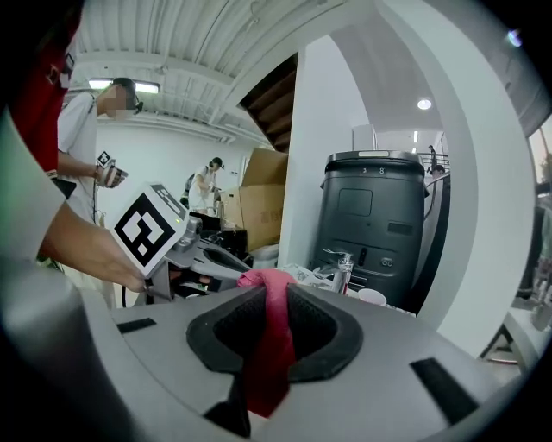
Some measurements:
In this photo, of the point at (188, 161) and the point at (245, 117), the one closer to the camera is the point at (245, 117).
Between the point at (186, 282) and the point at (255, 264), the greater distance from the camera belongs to the point at (255, 264).
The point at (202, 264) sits 0.13 m from the camera.
